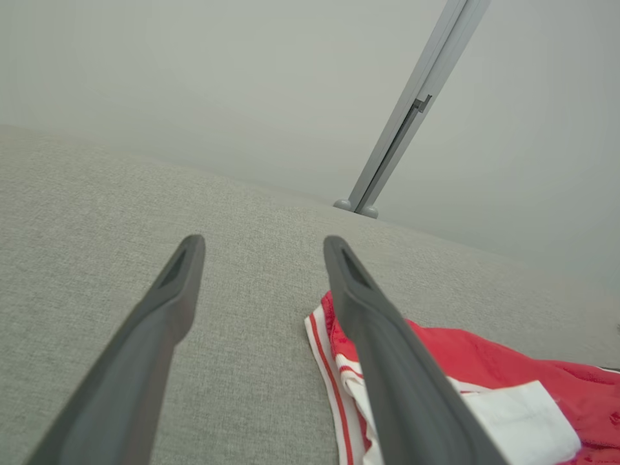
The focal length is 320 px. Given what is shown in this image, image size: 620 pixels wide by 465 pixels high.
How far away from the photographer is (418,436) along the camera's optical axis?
57 mm

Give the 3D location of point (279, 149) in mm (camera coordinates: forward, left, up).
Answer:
(681, 64, 183)

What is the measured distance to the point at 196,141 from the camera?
0.662 meters

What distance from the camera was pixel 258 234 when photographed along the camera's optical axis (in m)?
0.323

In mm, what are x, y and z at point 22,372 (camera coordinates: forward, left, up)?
(153, 153, -76)

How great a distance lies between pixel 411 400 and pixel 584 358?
1.295 feet

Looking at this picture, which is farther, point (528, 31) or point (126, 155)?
point (528, 31)

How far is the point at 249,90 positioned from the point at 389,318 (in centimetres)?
62.5

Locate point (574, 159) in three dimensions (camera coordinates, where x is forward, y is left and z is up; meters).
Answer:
(0.721, -0.572, 0.158)

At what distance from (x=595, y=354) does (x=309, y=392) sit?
340 millimetres

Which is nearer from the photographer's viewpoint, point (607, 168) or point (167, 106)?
point (167, 106)

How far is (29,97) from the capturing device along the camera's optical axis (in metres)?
0.593

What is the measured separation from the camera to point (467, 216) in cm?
80.5

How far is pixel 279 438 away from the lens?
179mm

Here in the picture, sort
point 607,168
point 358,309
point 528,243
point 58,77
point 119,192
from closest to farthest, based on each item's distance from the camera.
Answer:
point 358,309 < point 119,192 < point 58,77 < point 607,168 < point 528,243

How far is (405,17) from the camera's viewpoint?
55.0 centimetres

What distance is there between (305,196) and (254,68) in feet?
0.972

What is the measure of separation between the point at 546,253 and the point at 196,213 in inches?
35.93

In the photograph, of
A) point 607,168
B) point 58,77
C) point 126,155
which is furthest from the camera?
point 607,168

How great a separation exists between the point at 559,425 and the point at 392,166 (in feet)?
1.914

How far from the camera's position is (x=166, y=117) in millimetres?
629

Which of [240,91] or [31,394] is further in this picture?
[240,91]

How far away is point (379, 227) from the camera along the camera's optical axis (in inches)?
17.12
